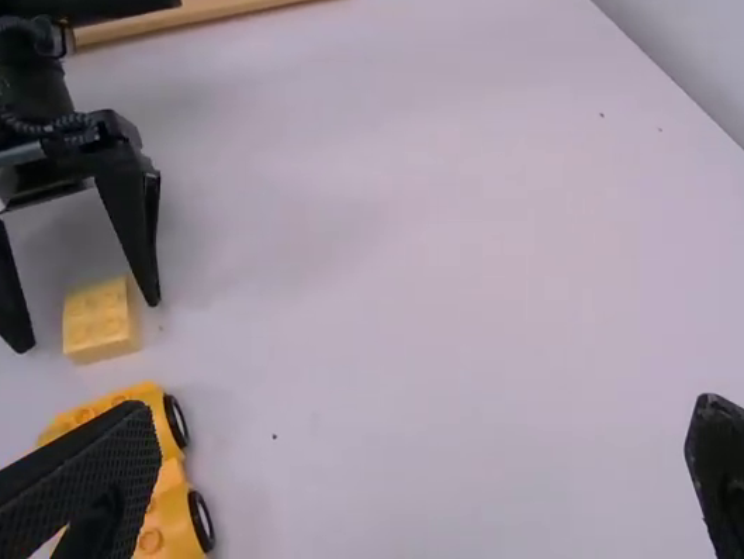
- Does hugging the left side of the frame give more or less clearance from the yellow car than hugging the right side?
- Less.
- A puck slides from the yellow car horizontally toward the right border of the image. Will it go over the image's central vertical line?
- Yes.
